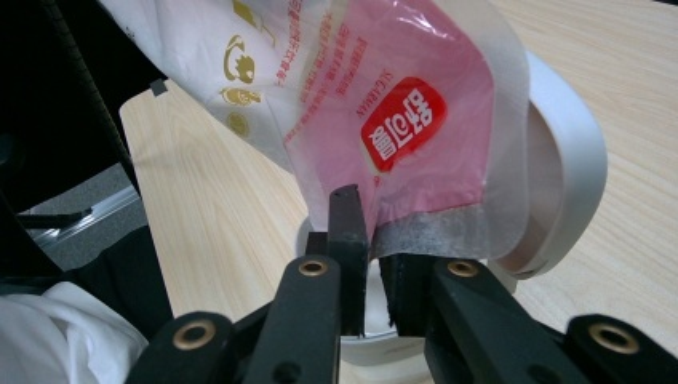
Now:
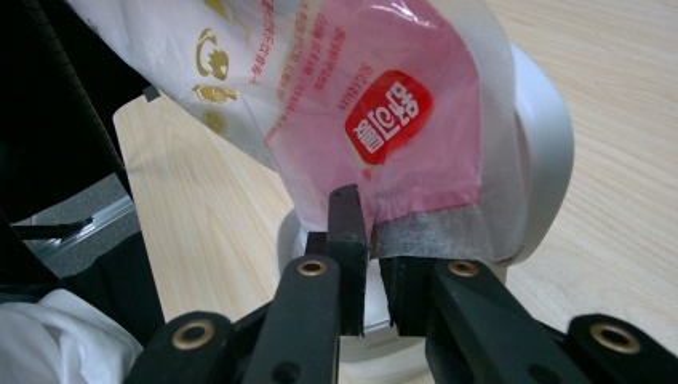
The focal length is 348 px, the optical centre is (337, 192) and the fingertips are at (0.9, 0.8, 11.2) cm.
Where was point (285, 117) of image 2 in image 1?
[304, 120]
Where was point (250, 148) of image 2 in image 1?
[270, 150]
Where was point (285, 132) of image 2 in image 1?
[303, 135]
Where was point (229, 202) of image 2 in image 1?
[238, 200]
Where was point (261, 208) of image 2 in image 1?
[270, 208]
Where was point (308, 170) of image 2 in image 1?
[321, 173]
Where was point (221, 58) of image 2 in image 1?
[248, 63]
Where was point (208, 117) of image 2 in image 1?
[232, 120]
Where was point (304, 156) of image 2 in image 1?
[320, 159]
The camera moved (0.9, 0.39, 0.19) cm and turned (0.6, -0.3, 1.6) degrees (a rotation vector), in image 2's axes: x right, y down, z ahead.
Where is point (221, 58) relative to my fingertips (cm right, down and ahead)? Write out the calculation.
In image 1: (248, 63)
Lens distortion: small
Without the rotation = (248, 63) rotated by (-0.6, 0.3, -1.6) degrees = (247, 70)
Shift in x = 247 - 221 = 26 px
Pixels from centre = 247 - 337 = -90 px
Depth = (focal length * move right - pixels from centre * move ahead) / shift = (348 * 0.9 - (-90) * 0.19) / 26 = (313.2 - (-17.1)) / 26 = 330.3 / 26 = 12.7 cm
Right of the camera = (x - centre x) * depth / focal length = (221 - 337) * 12.7 / 348 = -4.2 cm
Down from the camera = (y - centre y) * depth / focal length = (58 - 192) * 12.7 / 348 = -4.9 cm
Offset = (right, down, depth) - fingertips = (-4.2, -4.9, 12.7) - (0.9, 0.8, 11.2) = (-5.1, -5.7, 1.5) cm
Between the fingers? no
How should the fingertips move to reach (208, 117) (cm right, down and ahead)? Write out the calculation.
In image 1: (232, 120)
Lens distortion: small
Without the rotation = (232, 120) rotated by (-0.6, 0.3, -1.6) degrees = (232, 127)
Shift in x = 232 - 208 = 24 px
Pixels from centre = 232 - 337 = -105 px
Depth = (focal length * move right - pixels from centre * move ahead) / shift = (348 * 0.9 - (-105) * 0.19) / 24 = (313.2 - (-19.95)) / 24 = 333.15 / 24 = 13.9 cm
Right of the camera = (x - centre x) * depth / focal length = (208 - 337) * 13.9 / 348 = -5.2 cm
Down from the camera = (y - centre y) * depth / focal length = (117 - 192) * 13.9 / 348 = -3.0 cm
Offset = (right, down, depth) - fingertips = (-5.2, -3.0, 13.9) - (0.9, 0.8, 11.2) = (-6.1, -3.8, 2.7) cm
Between the fingers? no
